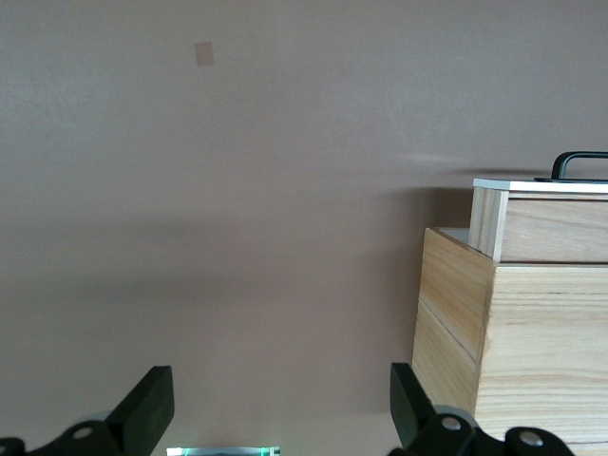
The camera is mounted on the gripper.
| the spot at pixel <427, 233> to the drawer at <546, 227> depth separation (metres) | 0.12 |
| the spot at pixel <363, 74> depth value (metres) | 0.52 |
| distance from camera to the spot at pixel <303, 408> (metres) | 0.63 |
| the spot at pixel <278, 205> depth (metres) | 0.56 |
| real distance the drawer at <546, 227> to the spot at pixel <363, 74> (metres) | 0.31 |
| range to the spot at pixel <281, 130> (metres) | 0.53 |
